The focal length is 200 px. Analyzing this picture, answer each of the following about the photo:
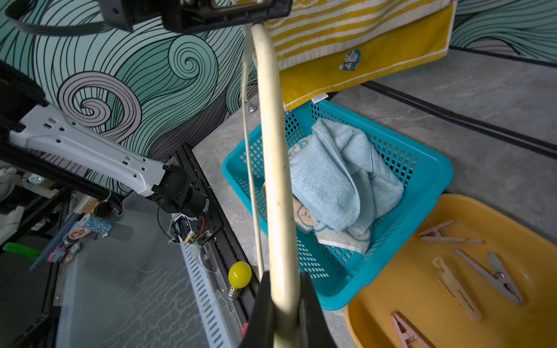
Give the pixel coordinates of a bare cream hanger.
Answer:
(273,150)

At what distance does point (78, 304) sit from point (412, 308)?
0.78 m

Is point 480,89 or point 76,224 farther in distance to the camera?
point 76,224

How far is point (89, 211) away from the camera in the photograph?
0.65 m

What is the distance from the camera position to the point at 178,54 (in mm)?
587

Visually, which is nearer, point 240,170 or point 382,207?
point 382,207

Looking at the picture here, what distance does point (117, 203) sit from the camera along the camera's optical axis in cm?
66.7

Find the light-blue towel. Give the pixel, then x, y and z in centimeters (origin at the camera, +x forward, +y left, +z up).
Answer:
[331,181], at (32.9, -8.1, -1.4)

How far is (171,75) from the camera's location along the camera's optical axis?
60.3 centimetres

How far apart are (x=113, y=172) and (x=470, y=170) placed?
65.0cm

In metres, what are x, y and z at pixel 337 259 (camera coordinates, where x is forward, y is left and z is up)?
(0.357, -0.098, -0.149)

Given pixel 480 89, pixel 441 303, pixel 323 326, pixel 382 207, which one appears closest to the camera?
pixel 323 326

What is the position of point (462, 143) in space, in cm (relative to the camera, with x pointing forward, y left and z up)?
(38.6, -35.4, 5.3)

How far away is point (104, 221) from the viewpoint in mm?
615

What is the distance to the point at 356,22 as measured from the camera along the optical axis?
0.33 m

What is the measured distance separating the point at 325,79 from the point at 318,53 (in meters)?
0.06

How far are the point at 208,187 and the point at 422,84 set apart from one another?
62.0 cm

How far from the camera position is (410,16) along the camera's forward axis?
1.079 feet

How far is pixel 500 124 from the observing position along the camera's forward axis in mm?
378
